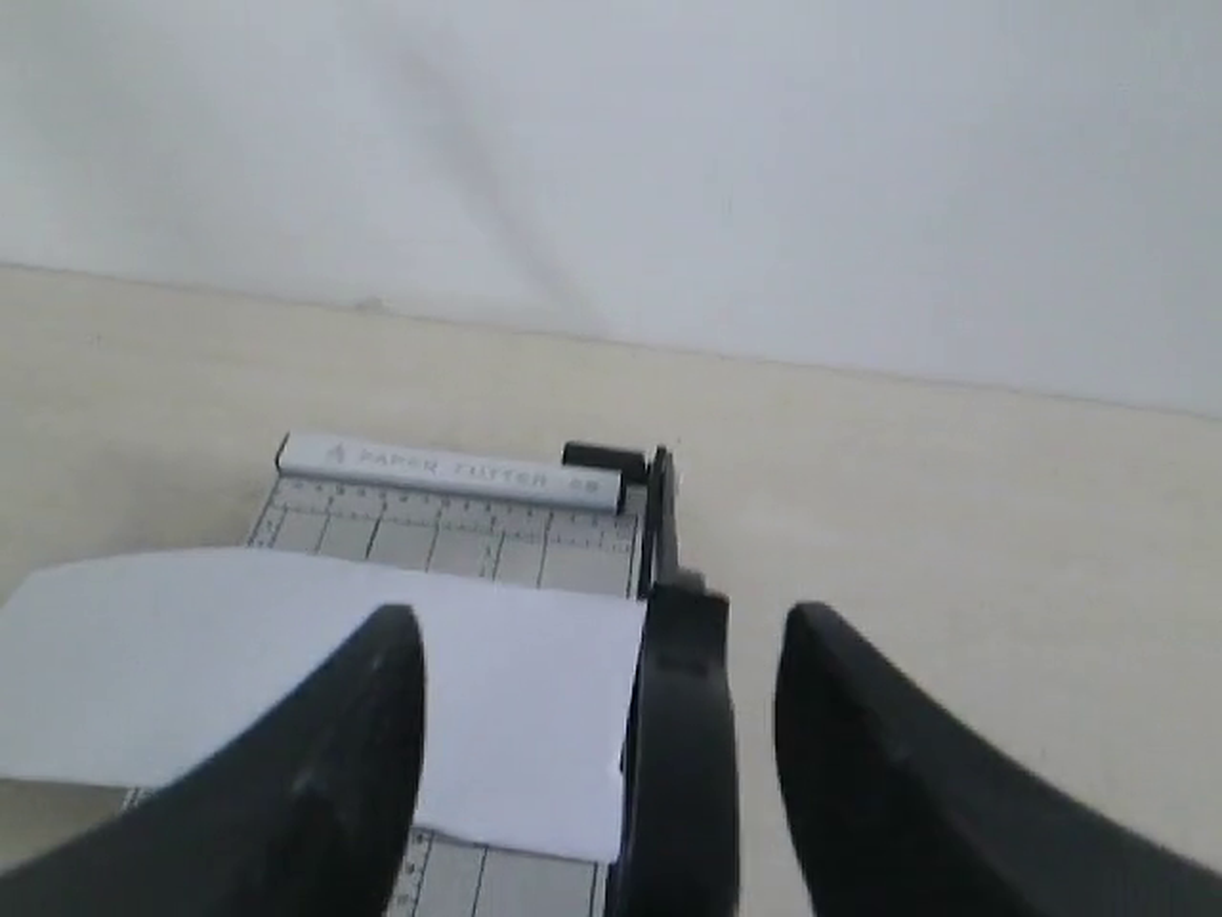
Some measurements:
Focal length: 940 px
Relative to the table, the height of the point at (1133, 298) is 8 cm.
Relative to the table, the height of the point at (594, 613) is 4 cm.
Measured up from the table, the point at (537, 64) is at 18 cm.
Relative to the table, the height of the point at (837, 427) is 0 cm.
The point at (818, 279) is 6 cm above the table.
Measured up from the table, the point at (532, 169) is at 12 cm.
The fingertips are 29 cm off the table.
